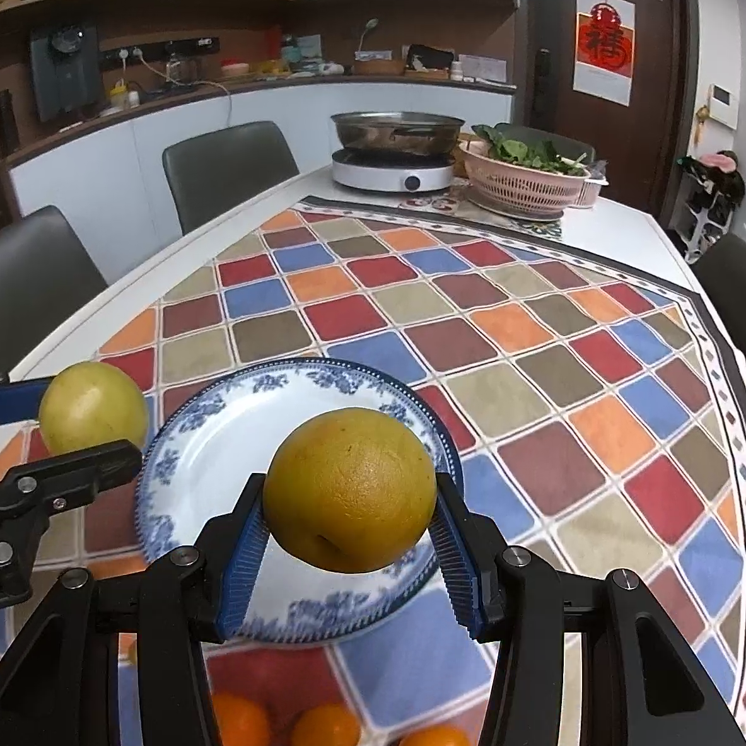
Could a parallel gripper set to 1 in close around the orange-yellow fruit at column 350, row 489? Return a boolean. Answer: False
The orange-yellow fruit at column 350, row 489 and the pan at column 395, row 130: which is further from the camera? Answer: The pan.
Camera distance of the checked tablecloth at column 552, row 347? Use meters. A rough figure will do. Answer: 0.35 m.
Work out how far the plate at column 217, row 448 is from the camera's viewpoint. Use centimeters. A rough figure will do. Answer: 27 cm.
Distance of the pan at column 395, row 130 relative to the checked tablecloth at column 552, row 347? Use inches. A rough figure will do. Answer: 18 in.
